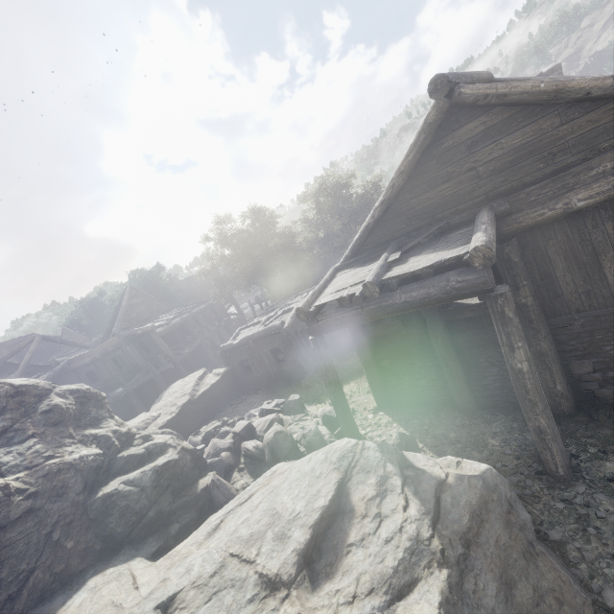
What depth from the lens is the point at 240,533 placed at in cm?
548

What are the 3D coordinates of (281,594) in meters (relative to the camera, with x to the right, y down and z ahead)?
(-0.36, 4.10, 4.38)

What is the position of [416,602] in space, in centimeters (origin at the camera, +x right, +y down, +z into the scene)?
(144, 388, 402)

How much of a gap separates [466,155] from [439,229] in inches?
63.7

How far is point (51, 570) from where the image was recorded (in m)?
5.25

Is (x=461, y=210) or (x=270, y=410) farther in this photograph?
(x=270, y=410)

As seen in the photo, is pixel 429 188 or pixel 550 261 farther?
pixel 429 188

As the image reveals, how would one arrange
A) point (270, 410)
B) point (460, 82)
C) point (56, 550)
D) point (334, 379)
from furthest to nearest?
point (270, 410), point (334, 379), point (460, 82), point (56, 550)

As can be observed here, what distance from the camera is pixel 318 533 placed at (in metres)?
4.97

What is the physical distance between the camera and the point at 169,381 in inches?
896

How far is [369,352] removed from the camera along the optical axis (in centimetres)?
998

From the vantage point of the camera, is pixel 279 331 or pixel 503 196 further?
pixel 279 331

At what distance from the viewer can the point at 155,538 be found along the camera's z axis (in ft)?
22.3

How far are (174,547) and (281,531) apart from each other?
3.30m

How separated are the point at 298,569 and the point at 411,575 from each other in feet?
5.27

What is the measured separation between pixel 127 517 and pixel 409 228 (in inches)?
373

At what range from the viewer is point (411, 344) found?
9078 mm

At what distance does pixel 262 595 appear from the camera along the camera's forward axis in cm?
449

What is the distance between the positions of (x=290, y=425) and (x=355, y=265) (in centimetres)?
574

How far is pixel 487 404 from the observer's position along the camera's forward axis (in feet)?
27.6

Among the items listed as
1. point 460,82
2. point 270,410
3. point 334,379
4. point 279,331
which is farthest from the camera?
point 279,331

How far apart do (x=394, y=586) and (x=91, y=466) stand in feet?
21.2

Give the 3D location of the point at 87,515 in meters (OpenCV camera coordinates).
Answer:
(-4.42, 4.21, 6.19)
